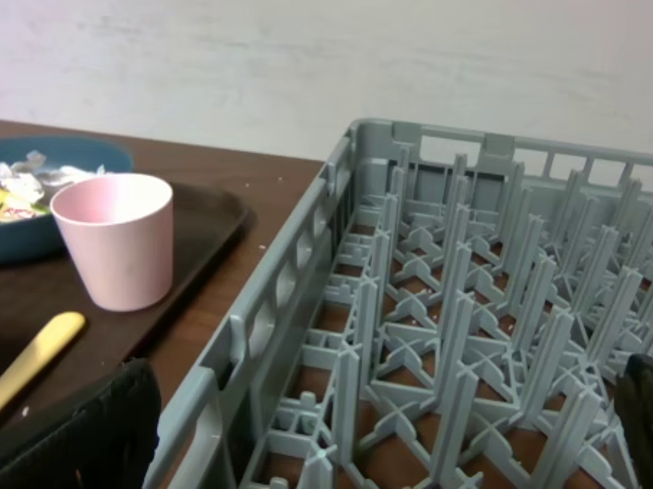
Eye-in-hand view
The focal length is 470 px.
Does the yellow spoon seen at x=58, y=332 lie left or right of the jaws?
left

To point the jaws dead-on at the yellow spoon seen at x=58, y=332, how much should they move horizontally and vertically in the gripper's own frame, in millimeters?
217 mm left; 123 mm down

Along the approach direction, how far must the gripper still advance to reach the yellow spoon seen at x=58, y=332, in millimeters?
approx. 181 mm

